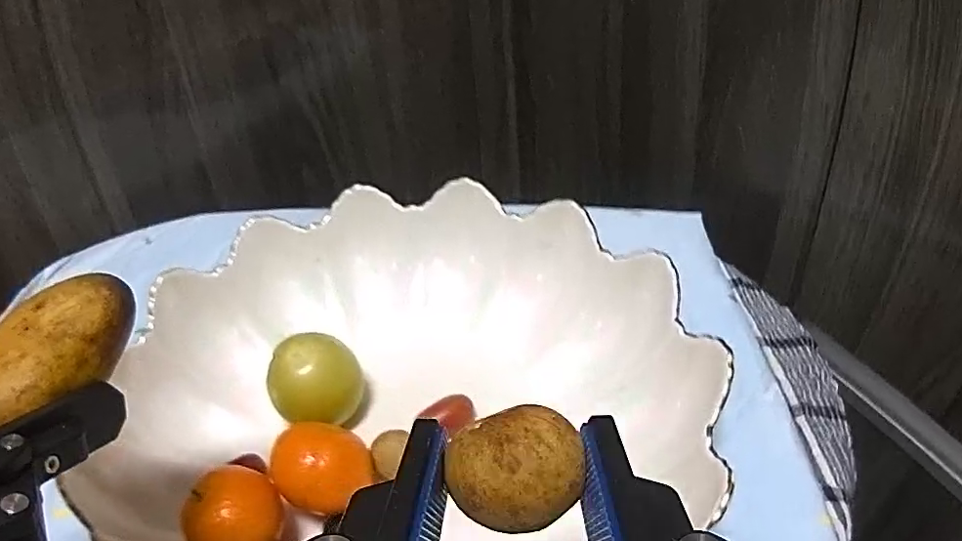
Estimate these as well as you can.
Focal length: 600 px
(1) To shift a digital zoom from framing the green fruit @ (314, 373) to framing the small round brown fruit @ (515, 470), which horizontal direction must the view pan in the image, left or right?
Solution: right
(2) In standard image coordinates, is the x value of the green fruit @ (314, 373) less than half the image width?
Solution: yes
